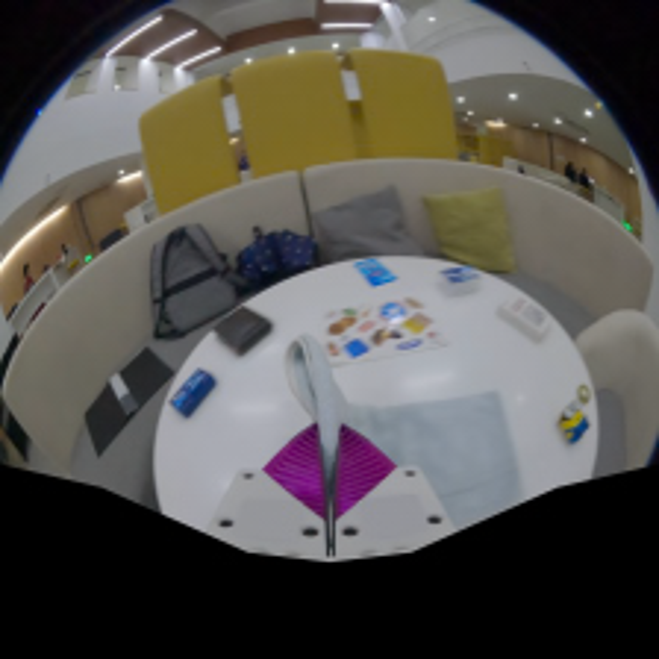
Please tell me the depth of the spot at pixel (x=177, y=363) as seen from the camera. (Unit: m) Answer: 0.844 m
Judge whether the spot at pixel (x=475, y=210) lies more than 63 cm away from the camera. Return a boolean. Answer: True
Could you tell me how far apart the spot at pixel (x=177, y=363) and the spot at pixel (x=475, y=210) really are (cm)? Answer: 139.1 cm
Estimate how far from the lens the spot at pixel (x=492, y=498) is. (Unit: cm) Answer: 20.1 cm
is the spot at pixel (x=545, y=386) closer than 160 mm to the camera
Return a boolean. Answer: False
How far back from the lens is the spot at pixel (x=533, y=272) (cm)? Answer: 93.5 cm
